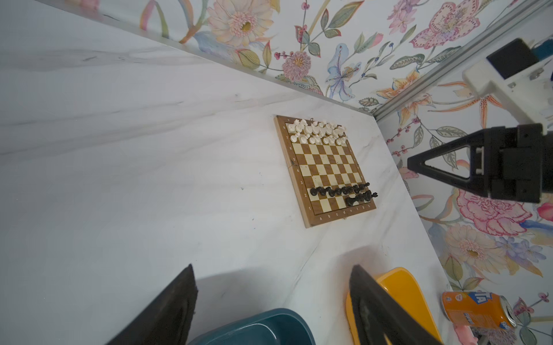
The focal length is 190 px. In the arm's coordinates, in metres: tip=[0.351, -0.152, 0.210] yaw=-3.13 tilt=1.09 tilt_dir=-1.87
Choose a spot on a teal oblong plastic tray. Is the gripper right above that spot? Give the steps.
Teal oblong plastic tray: at (275, 327)
Where the gripper would land: (190, 288)
Gap right in the image ≈ 0.116 m
Gap up in the image ≈ -0.044 m
Image right, in the arm's axes = (cos(yaw), sin(yaw)) = (cos(-3.13), sin(-3.13)) = (-1.000, -0.012)
Image up, in the arm's axes = (-sin(yaw), cos(yaw)) = (0.012, -1.000)
Move = gap right × image right + gap up × image up = 0.116 × (-1.000, -0.012) + (-0.044) × (0.012, -1.000) = (-0.117, 0.043) m
Goal = tip + move = (0.351, -0.152) + (-0.117, 0.043) = (0.234, -0.109) m
Distance to move = √((-0.117)² + 0.043²) = 0.125 m
Lined up (within 0.02 m)? 0.125 ≥ 0.02, so no
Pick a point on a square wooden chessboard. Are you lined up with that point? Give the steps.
Square wooden chessboard: at (321, 166)
Where the gripper would land: (190, 288)
Gap right in the image ≈ 0.241 m
Gap up in the image ≈ 0.229 m
Image right, in the arm's axes = (cos(yaw), sin(yaw)) = (cos(-3.13), sin(-3.13)) = (-1.000, -0.012)
Image up, in the arm's axes = (-sin(yaw), cos(yaw)) = (0.012, -1.000)
Move = gap right × image right + gap up × image up = 0.241 × (-1.000, -0.012) + 0.229 × (0.012, -1.000) = (-0.238, -0.232) m
Goal = tip + move = (0.351, -0.152) + (-0.238, -0.232) = (0.113, -0.384) m
Distance to move = √((-0.238)² + (-0.232)²) = 0.332 m
Lined up (within 0.02 m)? 0.332 ≥ 0.02, so no
